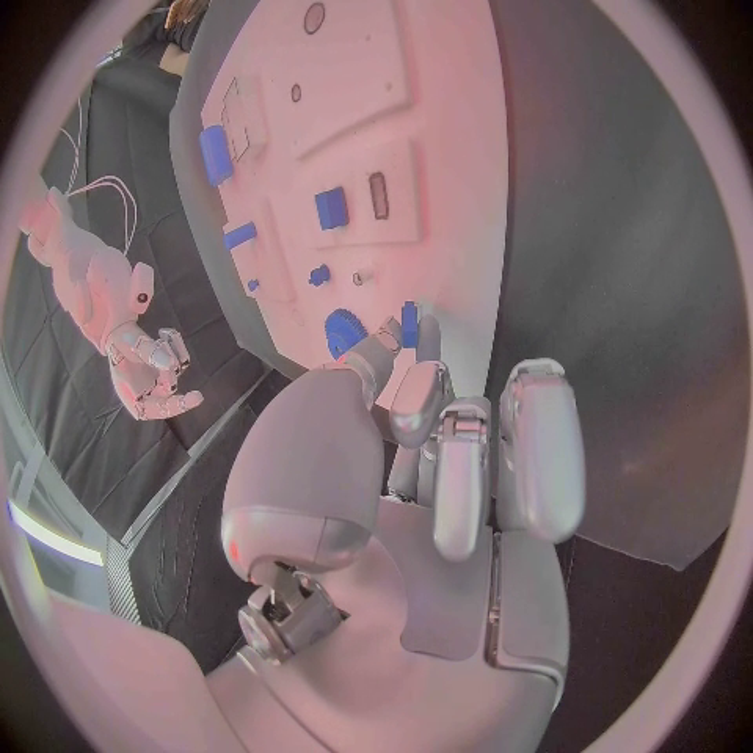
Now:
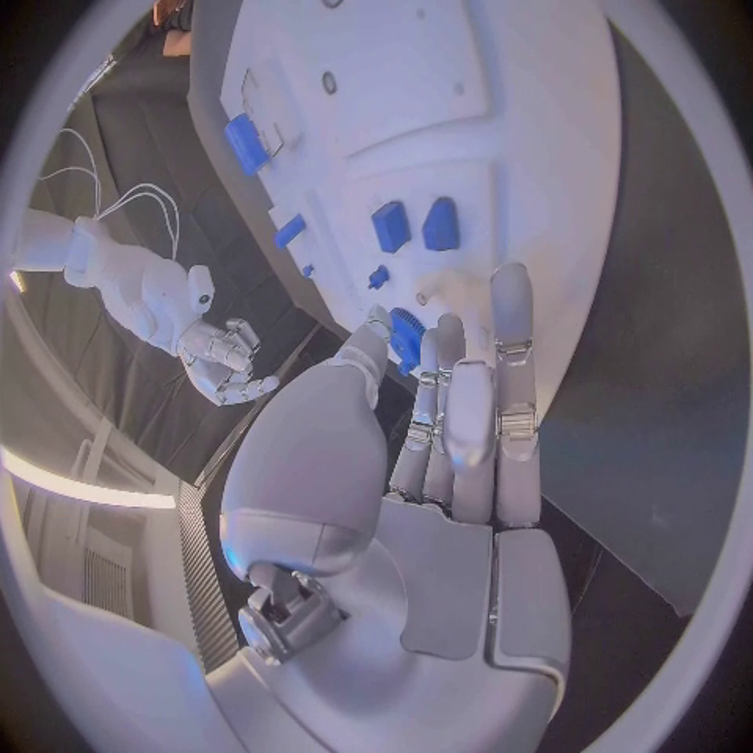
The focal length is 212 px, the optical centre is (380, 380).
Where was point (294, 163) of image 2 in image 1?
[254, 173]
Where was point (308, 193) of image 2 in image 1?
[262, 200]
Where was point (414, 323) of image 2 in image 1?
[353, 320]
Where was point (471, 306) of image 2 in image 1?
[403, 281]
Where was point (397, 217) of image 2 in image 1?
[337, 199]
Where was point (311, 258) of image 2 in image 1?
[257, 269]
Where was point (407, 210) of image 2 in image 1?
[346, 194]
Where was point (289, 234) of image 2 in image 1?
[238, 237]
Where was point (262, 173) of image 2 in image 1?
[223, 187]
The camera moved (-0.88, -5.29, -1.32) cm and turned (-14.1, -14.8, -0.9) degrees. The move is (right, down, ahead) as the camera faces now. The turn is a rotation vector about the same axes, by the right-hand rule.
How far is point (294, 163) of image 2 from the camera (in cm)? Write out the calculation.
In image 1: (254, 173)
Lens distortion: too large to triangulate
Depth by eye ≈ 16.5 cm
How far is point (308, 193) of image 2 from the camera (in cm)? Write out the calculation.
In image 1: (262, 200)
Lens distortion: too large to triangulate
Depth by eye ≈ 17.9 cm
